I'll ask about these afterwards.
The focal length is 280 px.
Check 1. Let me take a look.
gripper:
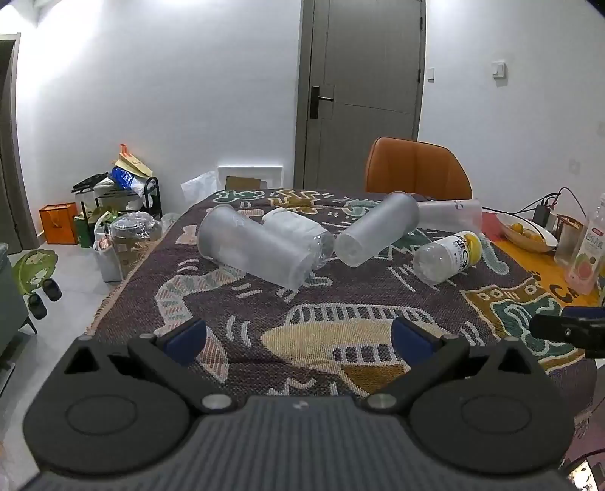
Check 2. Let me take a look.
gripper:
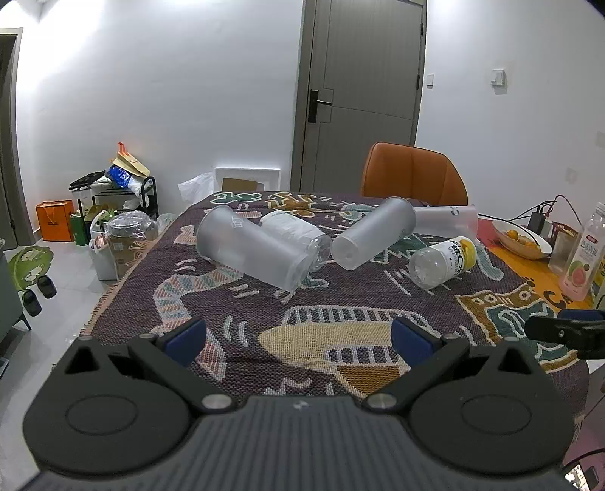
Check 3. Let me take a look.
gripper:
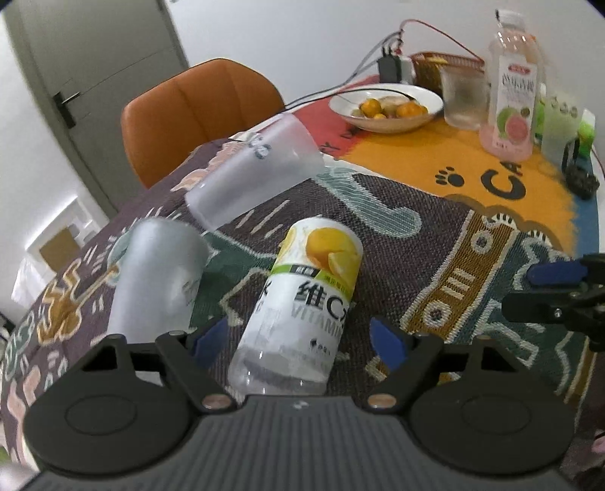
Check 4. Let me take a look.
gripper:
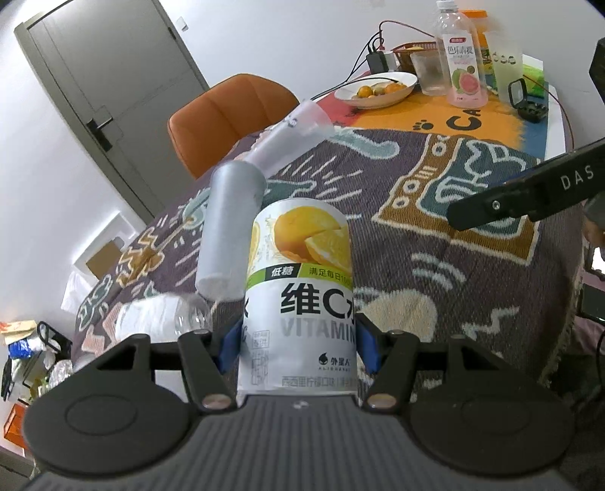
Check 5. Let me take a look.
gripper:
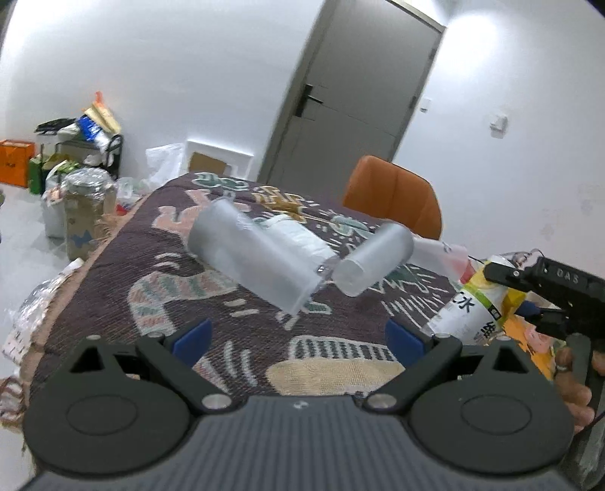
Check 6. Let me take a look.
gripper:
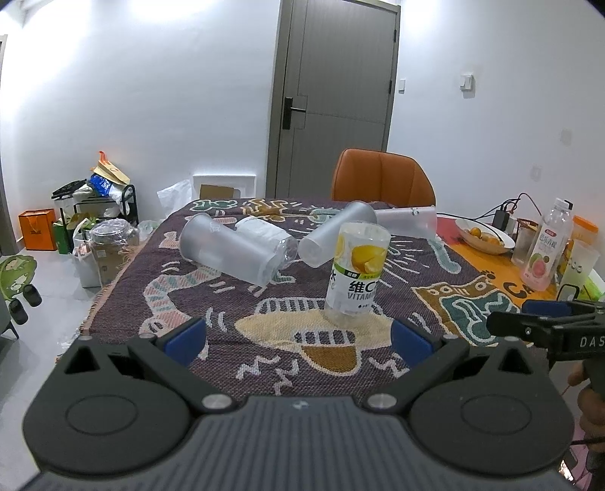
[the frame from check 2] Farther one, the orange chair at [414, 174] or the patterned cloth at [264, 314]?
orange chair
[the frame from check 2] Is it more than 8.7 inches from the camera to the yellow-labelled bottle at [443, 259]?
Yes
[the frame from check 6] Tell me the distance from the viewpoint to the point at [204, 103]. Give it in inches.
62.9
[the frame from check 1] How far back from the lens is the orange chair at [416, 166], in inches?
38.6
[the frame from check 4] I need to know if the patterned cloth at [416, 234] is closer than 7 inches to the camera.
No
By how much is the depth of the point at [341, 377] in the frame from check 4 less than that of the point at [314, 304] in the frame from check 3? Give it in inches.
1.9
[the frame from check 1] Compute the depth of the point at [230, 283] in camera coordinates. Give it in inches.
14.3
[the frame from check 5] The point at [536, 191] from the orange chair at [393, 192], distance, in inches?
24.6
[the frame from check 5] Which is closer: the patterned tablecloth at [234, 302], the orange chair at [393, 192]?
patterned tablecloth
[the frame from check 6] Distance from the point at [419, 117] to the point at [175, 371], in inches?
71.7
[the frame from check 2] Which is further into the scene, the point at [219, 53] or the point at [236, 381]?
point at [219, 53]
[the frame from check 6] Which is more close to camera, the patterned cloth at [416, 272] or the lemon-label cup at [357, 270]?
lemon-label cup
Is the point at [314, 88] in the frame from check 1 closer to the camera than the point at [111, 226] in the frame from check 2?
No
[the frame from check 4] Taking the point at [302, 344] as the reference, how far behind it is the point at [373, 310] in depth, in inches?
4.8
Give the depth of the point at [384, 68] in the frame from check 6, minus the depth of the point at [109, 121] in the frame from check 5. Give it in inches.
13.3
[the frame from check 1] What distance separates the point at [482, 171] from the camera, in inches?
44.7
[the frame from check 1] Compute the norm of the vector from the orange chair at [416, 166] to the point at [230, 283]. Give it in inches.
35.4
